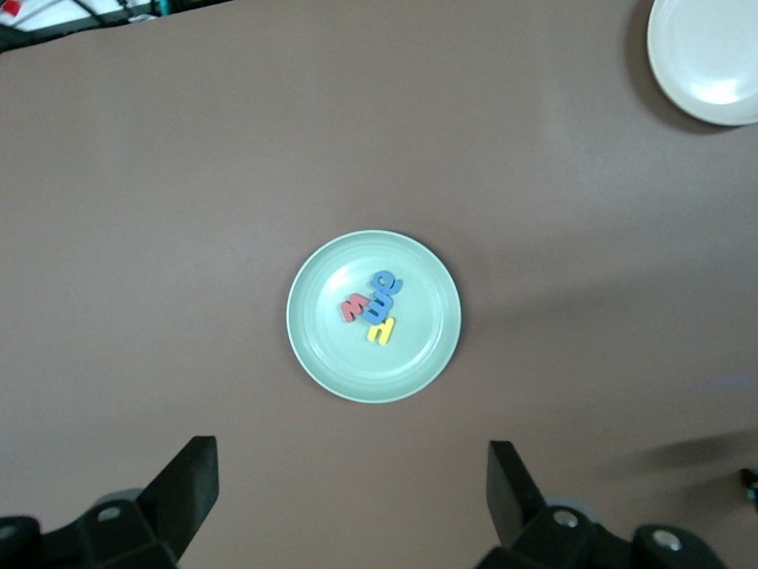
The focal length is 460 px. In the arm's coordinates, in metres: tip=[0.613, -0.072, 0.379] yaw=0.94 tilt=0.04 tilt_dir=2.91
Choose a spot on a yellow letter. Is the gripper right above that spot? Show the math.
Yellow letter: pixel (380, 328)
Going straight down, the gripper lands at: (380, 327)
Offset right in the image ≈ 0.001 m
Offset up in the image ≈ -0.003 m
Image right, in the arm's axes = (cos(yaw), sin(yaw)) = (cos(0.94), sin(0.94)) = (0.590, 0.808)
Image up, in the arm's axes = (-sin(yaw), cos(yaw)) = (-0.808, 0.590)
Move = offset right × image right + offset up × image up = 0.001 × (0.590, 0.808) + (-0.003) × (-0.808, 0.590) = (0.003, -0.001) m
Goal = tip + move = (0.613, -0.072) + (0.003, -0.001) = (0.616, -0.073) m
Length of the move = √(0.003² + (-0.001)²) = 0.003 m
Lined up (within 0.02 m)? 0.003 < 0.02, so yes
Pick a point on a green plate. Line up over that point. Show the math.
Green plate: pixel (312, 349)
Going straight down, the gripper lands at: (380, 327)
Offset right in the image ≈ -0.080 m
Offset up in the image ≈ -0.024 m
Image right, in the arm's axes = (cos(yaw), sin(yaw)) = (cos(0.94), sin(0.94)) = (0.590, 0.808)
Image up, in the arm's axes = (-sin(yaw), cos(yaw)) = (-0.808, 0.590)
Move = offset right × image right + offset up × image up = -0.080 × (0.590, 0.808) + (-0.024) × (-0.808, 0.590) = (-0.028, -0.079) m
Goal = tip + move = (0.613, -0.072) + (-0.028, -0.079) = (0.585, -0.151) m
Length of the move = √((-0.028)² + (-0.079)²) = 0.084 m
Lined up already (within 0.02 m)? 0.084 ≥ 0.02, so no
